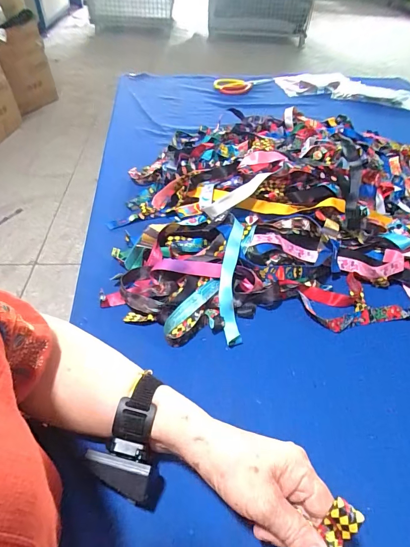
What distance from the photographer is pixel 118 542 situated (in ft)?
1.00

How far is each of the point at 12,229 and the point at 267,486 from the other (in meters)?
2.09

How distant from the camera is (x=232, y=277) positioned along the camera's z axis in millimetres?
482

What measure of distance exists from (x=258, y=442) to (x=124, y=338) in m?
0.23

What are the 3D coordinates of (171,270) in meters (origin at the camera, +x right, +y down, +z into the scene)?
(-0.049, -0.004, 0.497)

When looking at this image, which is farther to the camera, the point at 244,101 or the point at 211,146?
the point at 244,101

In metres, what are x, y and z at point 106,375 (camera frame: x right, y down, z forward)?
(-0.100, 0.103, 0.342)

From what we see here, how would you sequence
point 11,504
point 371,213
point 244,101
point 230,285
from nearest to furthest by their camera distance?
point 11,504 → point 230,285 → point 371,213 → point 244,101

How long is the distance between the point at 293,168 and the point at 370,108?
855 mm

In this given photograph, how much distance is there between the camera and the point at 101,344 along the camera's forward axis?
37.6 cm

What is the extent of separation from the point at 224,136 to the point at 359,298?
492 mm

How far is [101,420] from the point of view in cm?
33.2

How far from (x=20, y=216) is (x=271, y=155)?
6.101 feet

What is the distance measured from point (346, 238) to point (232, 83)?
0.96 metres

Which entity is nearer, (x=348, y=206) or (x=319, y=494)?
(x=319, y=494)

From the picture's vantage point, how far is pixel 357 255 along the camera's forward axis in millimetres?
575

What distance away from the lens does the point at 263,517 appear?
0.26 metres

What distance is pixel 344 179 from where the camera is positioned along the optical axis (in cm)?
60.7

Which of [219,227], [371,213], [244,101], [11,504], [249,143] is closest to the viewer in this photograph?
[11,504]

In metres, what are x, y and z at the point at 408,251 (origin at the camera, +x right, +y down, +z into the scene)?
(0.343, -0.038, 0.569)

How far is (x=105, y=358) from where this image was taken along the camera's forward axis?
14.20 inches

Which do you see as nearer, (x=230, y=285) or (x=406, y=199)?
(x=230, y=285)

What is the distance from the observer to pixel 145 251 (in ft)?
1.73
